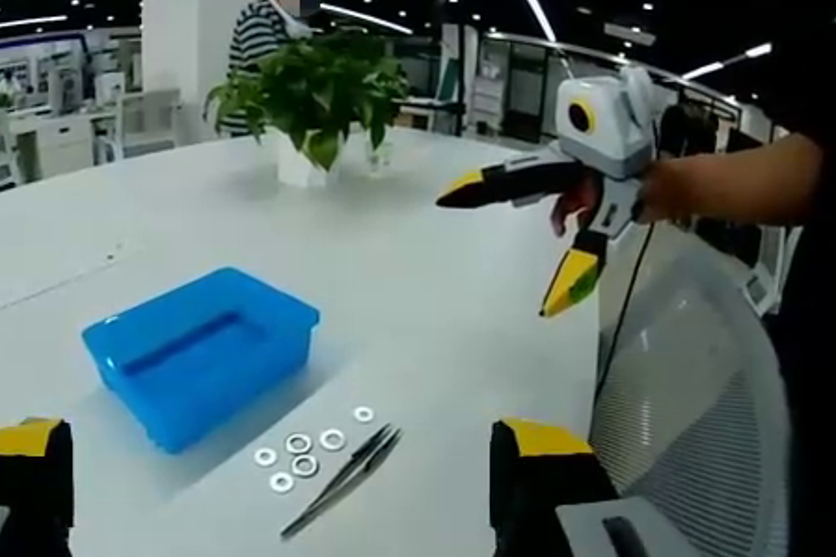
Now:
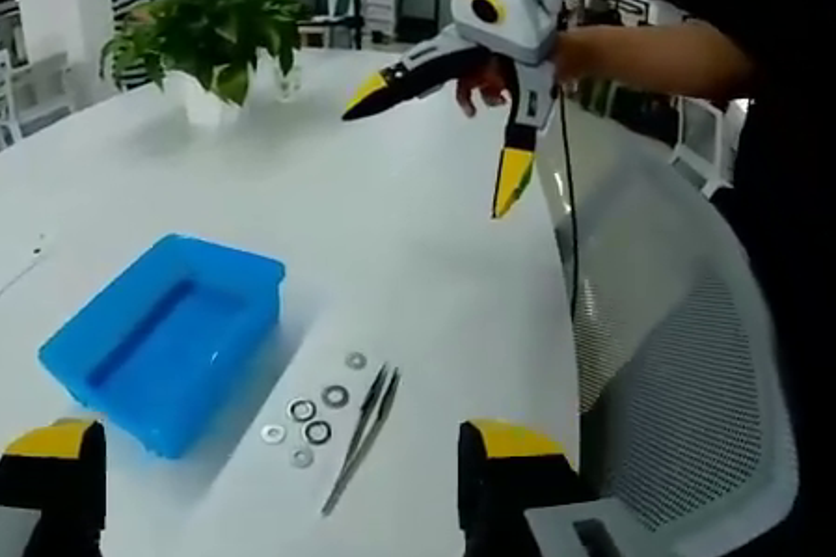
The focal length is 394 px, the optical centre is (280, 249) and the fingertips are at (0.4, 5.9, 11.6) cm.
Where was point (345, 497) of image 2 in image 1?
[311, 528]
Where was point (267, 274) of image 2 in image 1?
[303, 318]
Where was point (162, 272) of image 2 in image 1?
[214, 300]
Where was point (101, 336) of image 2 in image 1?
[144, 338]
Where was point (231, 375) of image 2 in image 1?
[247, 397]
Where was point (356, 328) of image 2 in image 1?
[374, 386]
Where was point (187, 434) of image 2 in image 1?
[189, 436]
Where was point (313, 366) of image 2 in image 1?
[323, 409]
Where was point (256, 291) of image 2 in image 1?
[290, 331]
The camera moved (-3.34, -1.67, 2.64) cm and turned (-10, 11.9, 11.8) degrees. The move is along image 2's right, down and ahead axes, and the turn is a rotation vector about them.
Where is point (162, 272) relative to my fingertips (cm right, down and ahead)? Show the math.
Match in image 1: (214, 300)
Lens distortion: too large to triangulate
Depth by eye ~ 34.4 cm
Right of the camera ~ -10.6 cm
Down from the camera ~ 2.2 cm
From the fingertips = (right, down, depth) - fingertips = (-10.6, 2.2, 34.4) - (0.4, 5.9, 11.6) = (-11.0, -3.7, 22.8) cm
Between the fingers? no
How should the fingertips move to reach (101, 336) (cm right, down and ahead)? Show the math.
Match in image 1: (144, 338)
Lens distortion: too large to triangulate
Depth by eye ~ 28.8 cm
Right of the camera ~ -14.3 cm
Down from the camera ~ 7.0 cm
From the fingertips = (right, down, depth) - fingertips = (-14.3, 7.0, 28.8) - (0.4, 5.9, 11.6) = (-14.7, 1.1, 17.2) cm
Between the fingers? no
